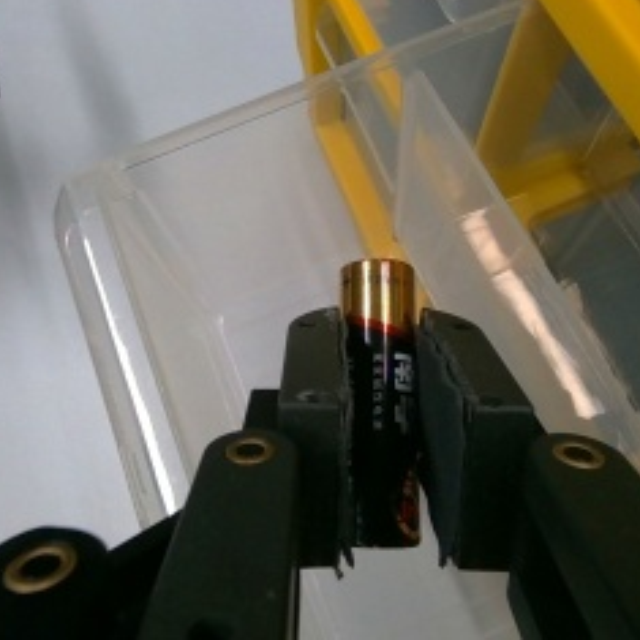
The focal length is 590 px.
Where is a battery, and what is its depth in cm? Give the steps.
Position in the image: (379, 306)
Edges: (377, 259), (383, 545)
Span in the image = sqrt((383 - 377)^2 + (545 - 259)^2) = 286 px
Actual span ≈ 4.9 cm
Depth = focal length * actual span / span in the image = 590 * 4.9 / 286 = 10.1 cm
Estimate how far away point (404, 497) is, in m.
0.10
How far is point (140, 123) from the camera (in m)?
0.36
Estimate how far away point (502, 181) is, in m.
0.18
